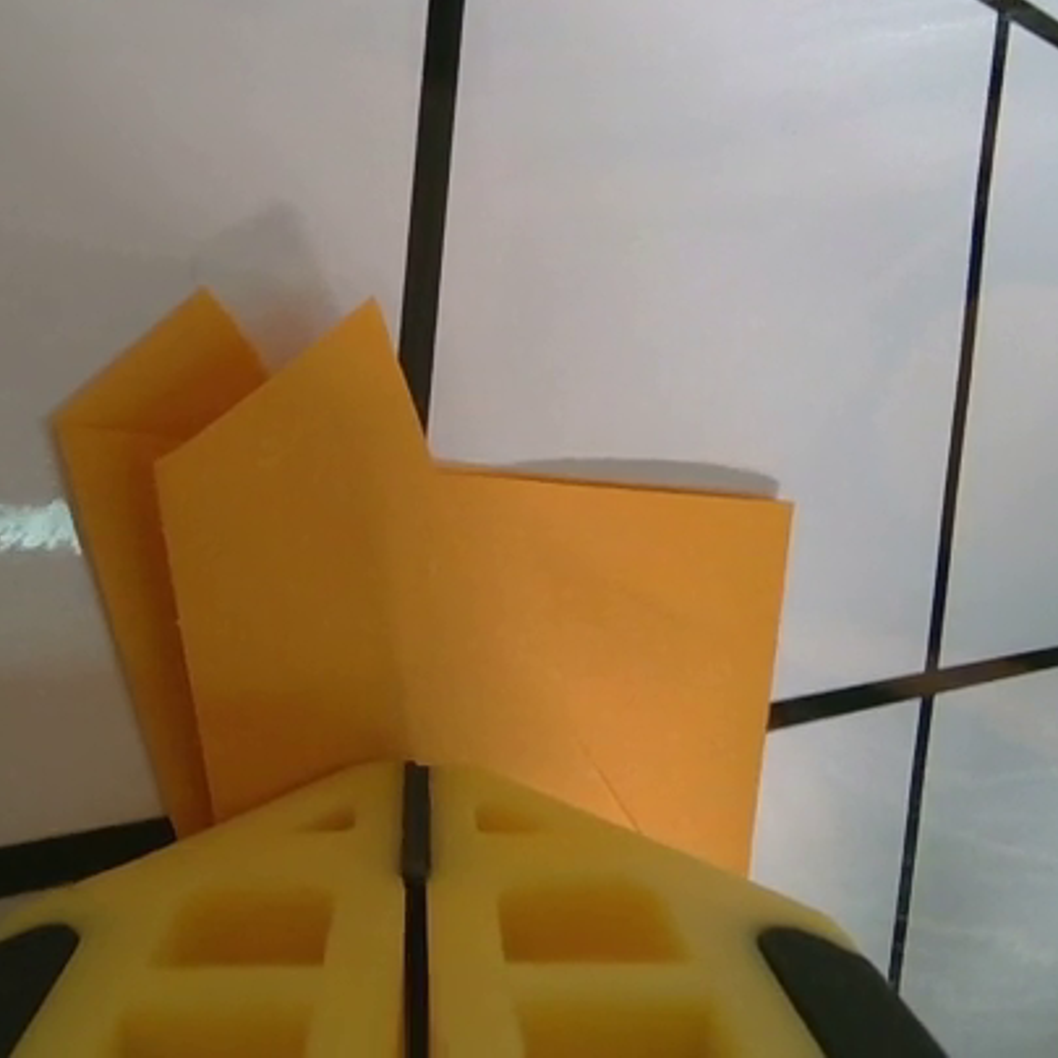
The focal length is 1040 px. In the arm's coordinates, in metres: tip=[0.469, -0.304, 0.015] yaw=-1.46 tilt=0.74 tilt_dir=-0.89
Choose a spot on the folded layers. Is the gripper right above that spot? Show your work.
Folded layers: pixel (461, 602)
Spot straight below the gripper: (398, 802)
Gap right in the picture ≈ 0.004 m
Gap up in the picture ≈ 0.019 m
Picture right, in the arm's axes = (cos(yaw), sin(yaw)) = (cos(-1.46), sin(-1.46)) = (0.111, -0.994)
Picture up, in the arm's axes = (-sin(yaw), cos(yaw)) = (0.994, 0.111)
Move = gap right × picture right + gap up × picture up = 0.004 × (0.111, -0.994) + 0.019 × (0.994, 0.111) = (0.019, -0.002) m
Goal = tip + move = (0.469, -0.304) + (0.019, -0.002) = (0.488, -0.306) m
Length of the move = √(0.019² + (-0.002)²) = 0.019 m
Lined up (within 0.02 m)? 0.019 < 0.02, so yes
